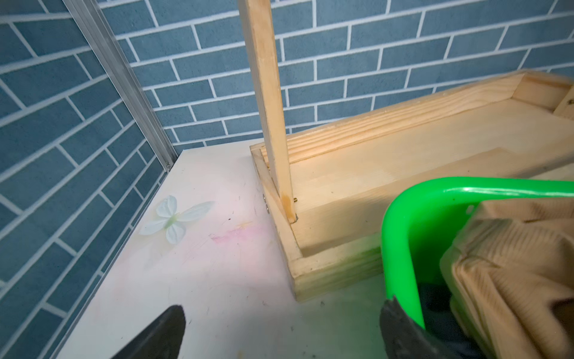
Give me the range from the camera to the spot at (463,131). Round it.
Estimated at 14 inches.
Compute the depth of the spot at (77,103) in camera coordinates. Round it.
Roughly 13 inches from the viewpoint.
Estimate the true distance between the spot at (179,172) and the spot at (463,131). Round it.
About 21 inches, straight-line.
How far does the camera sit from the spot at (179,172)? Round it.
I'd say 16 inches.
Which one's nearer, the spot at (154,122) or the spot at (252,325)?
The spot at (252,325), by the look of it.
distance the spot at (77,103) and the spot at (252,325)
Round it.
Around 16 inches, point to point.
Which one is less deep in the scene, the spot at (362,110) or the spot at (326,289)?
That would be the spot at (326,289).
